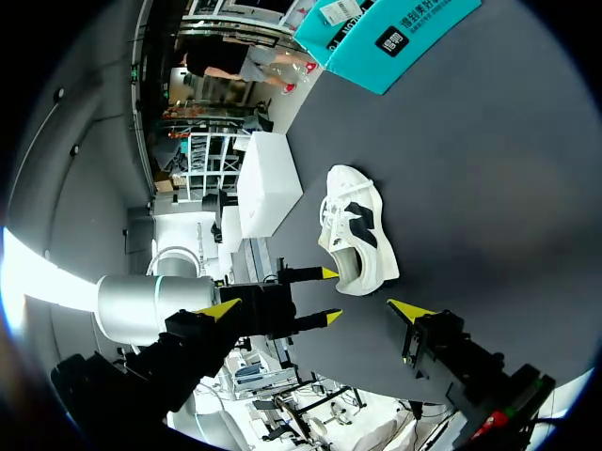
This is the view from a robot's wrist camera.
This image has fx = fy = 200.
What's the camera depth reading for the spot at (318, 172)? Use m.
0.58
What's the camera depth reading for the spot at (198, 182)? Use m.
4.25
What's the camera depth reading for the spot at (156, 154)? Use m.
2.42
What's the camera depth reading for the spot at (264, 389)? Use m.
1.62
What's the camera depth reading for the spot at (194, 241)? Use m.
4.19
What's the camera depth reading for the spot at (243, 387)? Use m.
1.48
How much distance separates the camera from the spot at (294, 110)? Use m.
2.31
